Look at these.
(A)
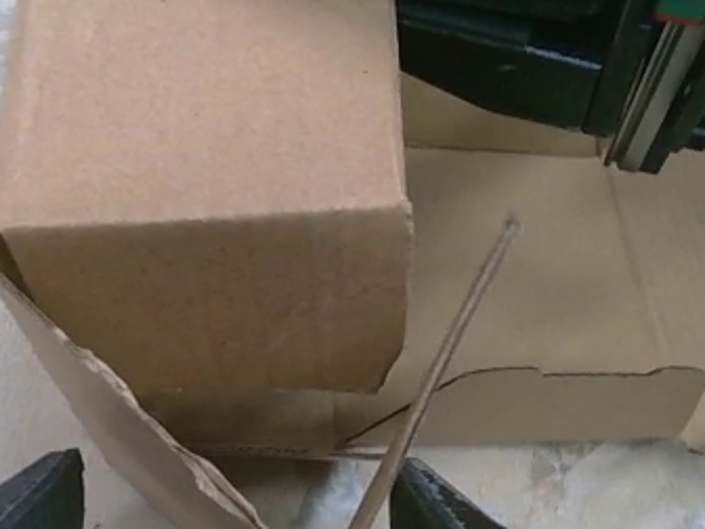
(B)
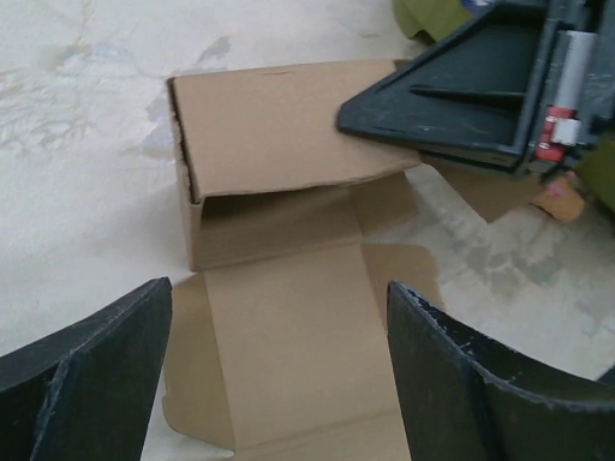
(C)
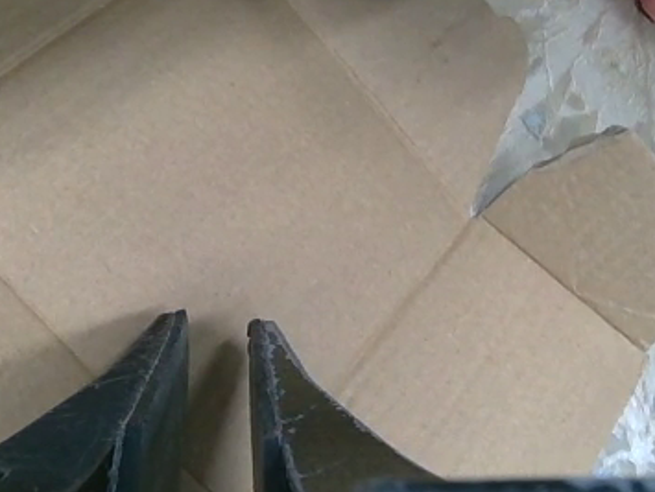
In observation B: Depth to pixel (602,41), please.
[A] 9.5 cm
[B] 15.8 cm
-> [B] 15.8 cm
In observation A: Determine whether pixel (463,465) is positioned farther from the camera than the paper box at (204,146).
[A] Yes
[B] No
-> [A] Yes
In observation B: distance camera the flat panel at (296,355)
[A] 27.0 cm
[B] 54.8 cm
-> [A] 27.0 cm
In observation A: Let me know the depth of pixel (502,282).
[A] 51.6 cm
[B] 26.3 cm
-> [B] 26.3 cm
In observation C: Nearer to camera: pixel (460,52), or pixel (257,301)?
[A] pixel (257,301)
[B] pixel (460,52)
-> [A] pixel (257,301)
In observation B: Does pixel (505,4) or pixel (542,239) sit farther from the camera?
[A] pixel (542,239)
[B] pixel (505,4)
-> [A] pixel (542,239)
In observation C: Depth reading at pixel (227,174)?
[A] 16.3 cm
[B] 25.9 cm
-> [A] 16.3 cm
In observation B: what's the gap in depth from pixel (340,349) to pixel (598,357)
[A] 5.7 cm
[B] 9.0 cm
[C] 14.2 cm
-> [A] 5.7 cm
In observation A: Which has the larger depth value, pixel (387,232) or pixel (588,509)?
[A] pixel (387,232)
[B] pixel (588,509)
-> [B] pixel (588,509)
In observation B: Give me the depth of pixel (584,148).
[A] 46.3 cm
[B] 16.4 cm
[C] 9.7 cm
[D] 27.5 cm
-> [B] 16.4 cm
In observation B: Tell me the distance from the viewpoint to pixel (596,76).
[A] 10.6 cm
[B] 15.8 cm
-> [B] 15.8 cm
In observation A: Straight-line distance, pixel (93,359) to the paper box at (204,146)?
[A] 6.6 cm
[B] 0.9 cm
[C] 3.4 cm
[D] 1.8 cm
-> [C] 3.4 cm
